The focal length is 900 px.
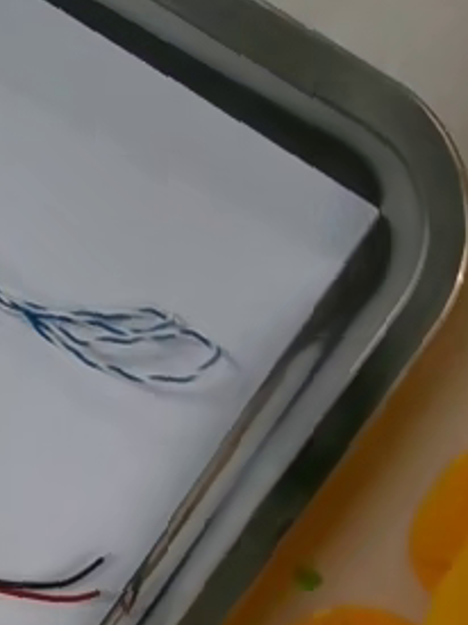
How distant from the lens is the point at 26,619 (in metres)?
0.256

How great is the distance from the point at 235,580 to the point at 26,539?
6.9cm

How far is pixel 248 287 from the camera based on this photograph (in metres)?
0.242

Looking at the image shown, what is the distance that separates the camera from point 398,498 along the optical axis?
0.250m

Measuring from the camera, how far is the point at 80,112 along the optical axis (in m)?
0.239

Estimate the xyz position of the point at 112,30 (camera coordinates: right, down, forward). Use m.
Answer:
(-0.031, -0.070, 0.235)

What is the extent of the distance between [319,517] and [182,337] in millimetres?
63

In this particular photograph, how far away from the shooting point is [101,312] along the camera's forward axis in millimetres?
245

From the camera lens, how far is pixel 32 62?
239 mm

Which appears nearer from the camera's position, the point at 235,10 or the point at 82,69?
the point at 235,10

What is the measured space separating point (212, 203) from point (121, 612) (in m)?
0.119

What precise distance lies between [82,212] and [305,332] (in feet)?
0.219

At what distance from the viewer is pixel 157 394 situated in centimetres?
24.7

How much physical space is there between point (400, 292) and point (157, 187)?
0.069 meters

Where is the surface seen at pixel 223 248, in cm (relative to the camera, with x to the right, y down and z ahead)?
(-0.3, -1.6, 24.1)

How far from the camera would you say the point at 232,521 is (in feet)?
0.747

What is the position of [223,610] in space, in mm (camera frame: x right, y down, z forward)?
(-2, 76, 223)

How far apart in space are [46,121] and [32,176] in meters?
0.014

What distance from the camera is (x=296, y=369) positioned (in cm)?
24.1

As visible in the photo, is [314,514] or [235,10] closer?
[235,10]
